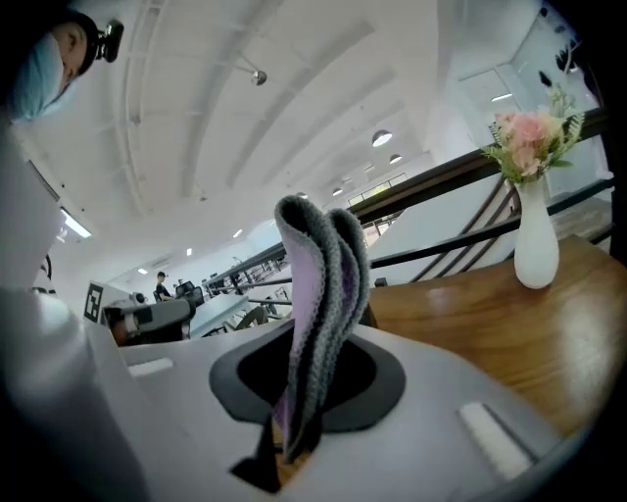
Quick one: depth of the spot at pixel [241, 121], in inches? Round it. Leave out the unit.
103
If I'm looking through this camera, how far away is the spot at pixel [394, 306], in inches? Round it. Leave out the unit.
15
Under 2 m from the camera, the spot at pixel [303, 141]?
no
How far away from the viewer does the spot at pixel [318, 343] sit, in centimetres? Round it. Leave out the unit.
7
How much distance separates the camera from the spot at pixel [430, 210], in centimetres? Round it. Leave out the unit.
147
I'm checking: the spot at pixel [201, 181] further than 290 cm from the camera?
yes
